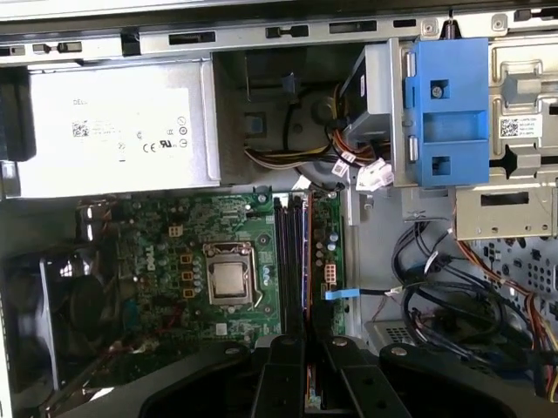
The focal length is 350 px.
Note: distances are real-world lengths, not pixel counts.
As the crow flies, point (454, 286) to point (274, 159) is 204 millimetres.
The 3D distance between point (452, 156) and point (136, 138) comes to 189 millimetres.
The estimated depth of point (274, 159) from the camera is 346 millimetres.
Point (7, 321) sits 216 millimetres from the camera.
